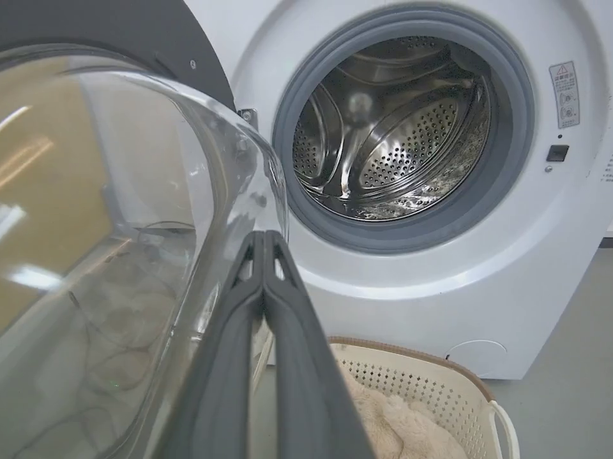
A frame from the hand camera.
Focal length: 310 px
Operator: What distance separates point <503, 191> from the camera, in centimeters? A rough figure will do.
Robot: 46 cm
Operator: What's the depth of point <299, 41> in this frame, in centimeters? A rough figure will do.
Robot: 37 cm
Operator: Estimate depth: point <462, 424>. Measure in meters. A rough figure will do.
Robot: 0.52 m
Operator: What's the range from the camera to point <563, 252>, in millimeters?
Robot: 492 mm
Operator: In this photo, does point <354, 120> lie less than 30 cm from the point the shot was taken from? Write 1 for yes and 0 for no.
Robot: 0
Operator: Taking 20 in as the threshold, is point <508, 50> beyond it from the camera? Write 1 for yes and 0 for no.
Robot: 0
